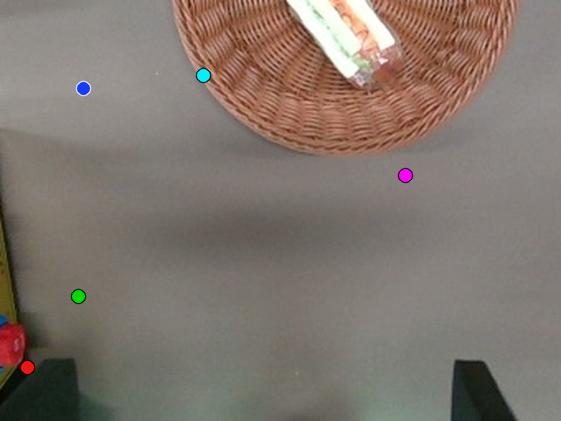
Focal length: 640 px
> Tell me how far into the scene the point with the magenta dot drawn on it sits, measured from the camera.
639mm.
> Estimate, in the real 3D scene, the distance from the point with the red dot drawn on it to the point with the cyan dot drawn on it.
393mm.
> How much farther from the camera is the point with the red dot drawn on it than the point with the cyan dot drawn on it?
165mm.
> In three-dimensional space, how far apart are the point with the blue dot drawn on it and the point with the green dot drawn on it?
227mm.
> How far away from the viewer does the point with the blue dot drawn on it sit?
625mm.
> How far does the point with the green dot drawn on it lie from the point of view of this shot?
708mm.
